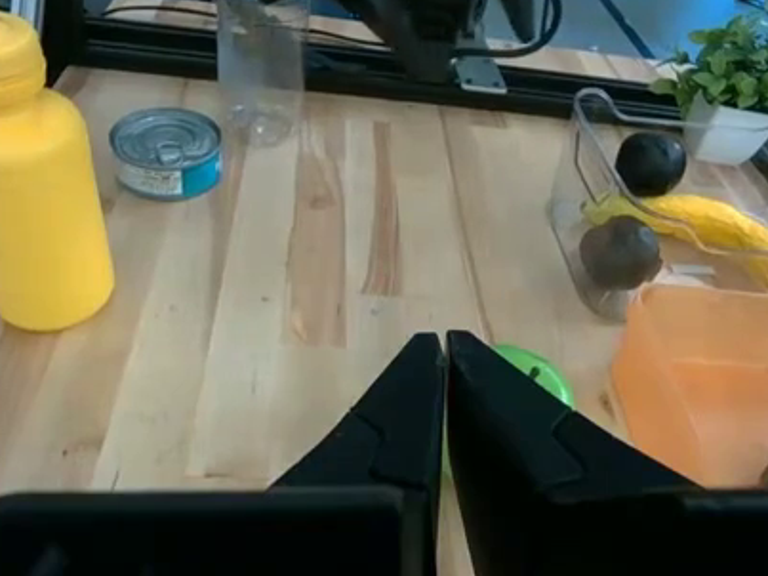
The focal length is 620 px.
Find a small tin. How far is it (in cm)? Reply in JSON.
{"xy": [162, 138], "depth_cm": 48.9}
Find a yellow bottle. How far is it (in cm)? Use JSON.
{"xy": [2, 138], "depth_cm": 29.4}
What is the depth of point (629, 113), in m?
0.692
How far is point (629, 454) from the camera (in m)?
0.065
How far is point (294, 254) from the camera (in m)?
0.464
